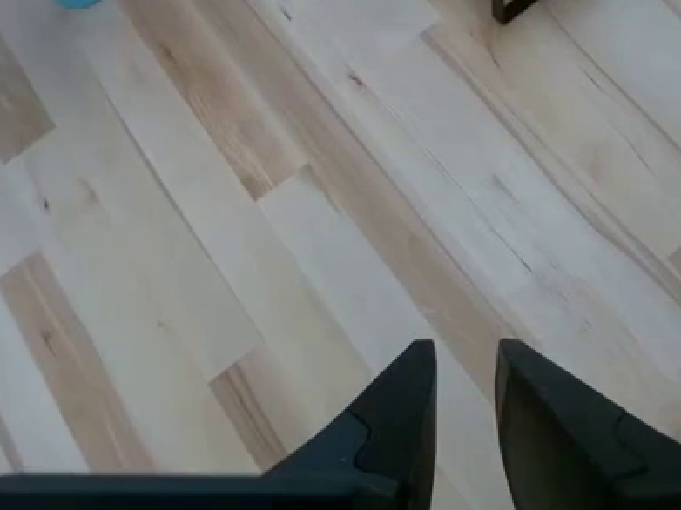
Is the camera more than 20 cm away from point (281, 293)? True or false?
True.
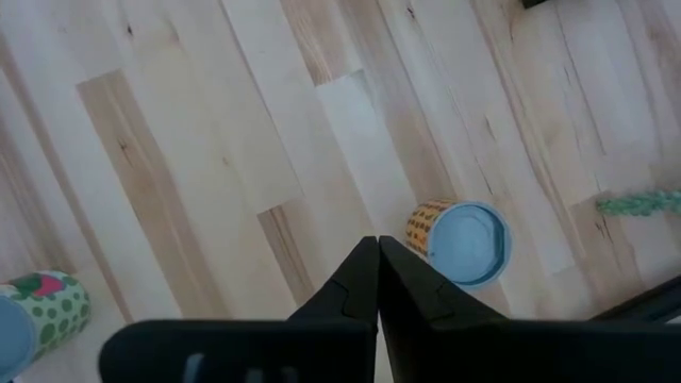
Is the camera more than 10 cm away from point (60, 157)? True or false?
True.
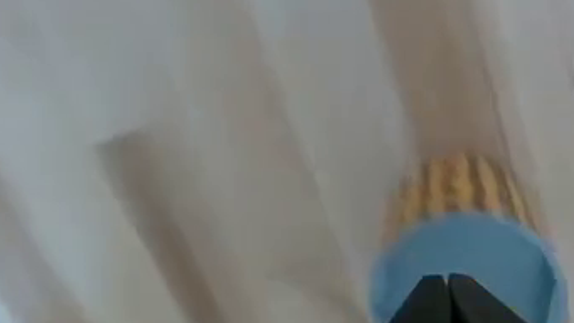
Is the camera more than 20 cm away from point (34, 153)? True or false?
True.
